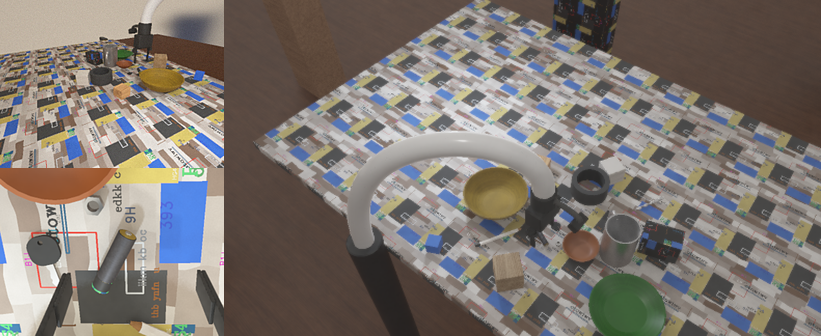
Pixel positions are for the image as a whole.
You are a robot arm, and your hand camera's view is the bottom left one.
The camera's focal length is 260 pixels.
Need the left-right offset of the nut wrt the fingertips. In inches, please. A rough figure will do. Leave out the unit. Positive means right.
-1

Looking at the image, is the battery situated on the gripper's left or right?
left

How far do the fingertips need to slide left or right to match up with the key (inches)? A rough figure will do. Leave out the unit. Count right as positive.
-3

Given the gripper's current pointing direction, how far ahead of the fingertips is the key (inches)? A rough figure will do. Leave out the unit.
2

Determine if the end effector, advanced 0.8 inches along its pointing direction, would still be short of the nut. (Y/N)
Y.

